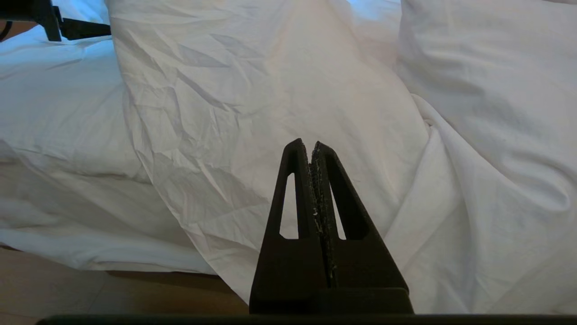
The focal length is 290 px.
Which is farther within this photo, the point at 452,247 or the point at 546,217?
the point at 452,247

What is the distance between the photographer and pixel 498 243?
0.226m

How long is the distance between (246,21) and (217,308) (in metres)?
0.693

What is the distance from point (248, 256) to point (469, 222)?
217mm

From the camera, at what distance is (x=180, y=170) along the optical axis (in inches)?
13.24

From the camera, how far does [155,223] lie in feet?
1.501

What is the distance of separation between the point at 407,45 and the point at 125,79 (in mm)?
356

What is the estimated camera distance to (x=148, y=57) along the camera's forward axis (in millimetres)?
382

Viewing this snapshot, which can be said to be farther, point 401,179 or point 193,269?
point 193,269

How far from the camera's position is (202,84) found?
346 millimetres

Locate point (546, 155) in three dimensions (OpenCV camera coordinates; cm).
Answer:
(19.9, -0.6, 22.3)

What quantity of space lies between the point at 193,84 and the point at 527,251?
36.4cm

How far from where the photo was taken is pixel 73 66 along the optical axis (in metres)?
0.512

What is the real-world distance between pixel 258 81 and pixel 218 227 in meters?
0.166

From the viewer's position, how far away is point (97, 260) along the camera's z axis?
20.37 inches

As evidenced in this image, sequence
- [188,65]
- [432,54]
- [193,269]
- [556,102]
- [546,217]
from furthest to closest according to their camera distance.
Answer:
1. [193,269]
2. [188,65]
3. [432,54]
4. [556,102]
5. [546,217]

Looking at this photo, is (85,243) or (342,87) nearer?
(342,87)

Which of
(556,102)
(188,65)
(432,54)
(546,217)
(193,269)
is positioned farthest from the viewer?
(193,269)

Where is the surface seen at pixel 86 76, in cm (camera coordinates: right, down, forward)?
(-34.2, -14.7, 48.6)

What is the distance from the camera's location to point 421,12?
0.304 meters

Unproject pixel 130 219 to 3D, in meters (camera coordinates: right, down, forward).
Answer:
(-0.253, 0.087, 0.461)

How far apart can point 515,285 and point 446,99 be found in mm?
171

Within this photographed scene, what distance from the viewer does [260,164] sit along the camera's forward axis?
0.298m
